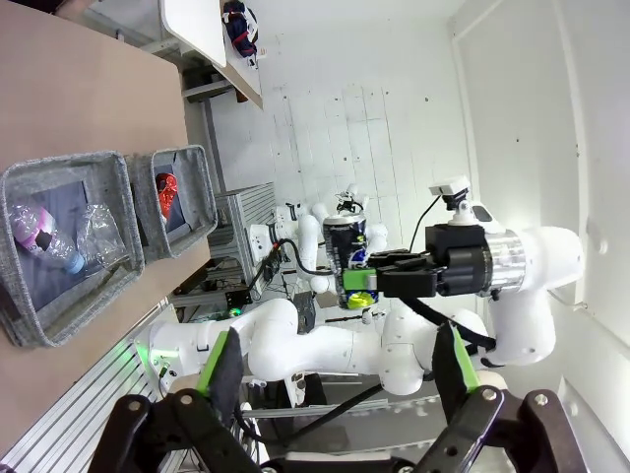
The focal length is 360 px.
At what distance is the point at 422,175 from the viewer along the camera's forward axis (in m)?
3.522

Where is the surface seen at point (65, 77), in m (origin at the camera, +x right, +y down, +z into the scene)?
(-0.438, -0.287, 0.459)

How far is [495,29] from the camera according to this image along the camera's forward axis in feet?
7.674

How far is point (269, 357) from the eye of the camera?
0.783 metres

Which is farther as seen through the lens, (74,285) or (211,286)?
(211,286)

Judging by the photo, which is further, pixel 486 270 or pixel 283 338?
pixel 283 338

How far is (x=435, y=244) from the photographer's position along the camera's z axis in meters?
0.406

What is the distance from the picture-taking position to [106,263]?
551 mm

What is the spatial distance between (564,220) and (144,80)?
7.938ft

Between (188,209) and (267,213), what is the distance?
1704 mm

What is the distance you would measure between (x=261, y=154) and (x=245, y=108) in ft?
1.704

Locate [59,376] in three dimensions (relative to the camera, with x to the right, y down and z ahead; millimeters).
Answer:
(-378, 196, 399)

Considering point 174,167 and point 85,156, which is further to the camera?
point 174,167

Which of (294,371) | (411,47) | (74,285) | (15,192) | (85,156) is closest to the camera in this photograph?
(15,192)

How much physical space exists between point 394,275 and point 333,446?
354.2 centimetres

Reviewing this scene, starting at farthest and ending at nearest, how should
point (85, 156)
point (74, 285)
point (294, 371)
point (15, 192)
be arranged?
point (294, 371)
point (74, 285)
point (85, 156)
point (15, 192)

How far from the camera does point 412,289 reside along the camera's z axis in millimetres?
373

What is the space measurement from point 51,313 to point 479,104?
352.7 cm

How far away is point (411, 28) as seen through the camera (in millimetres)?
3213

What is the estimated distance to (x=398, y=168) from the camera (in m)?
3.528

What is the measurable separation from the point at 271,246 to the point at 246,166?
5.878ft

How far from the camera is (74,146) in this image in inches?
19.51

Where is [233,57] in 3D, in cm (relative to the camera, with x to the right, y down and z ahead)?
(-57.0, -125.7, 215.7)
